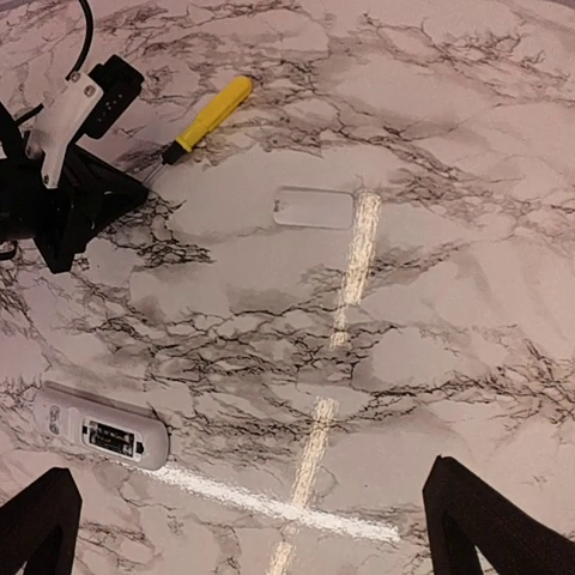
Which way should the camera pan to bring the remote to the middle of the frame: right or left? left
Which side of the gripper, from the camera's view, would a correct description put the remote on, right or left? left
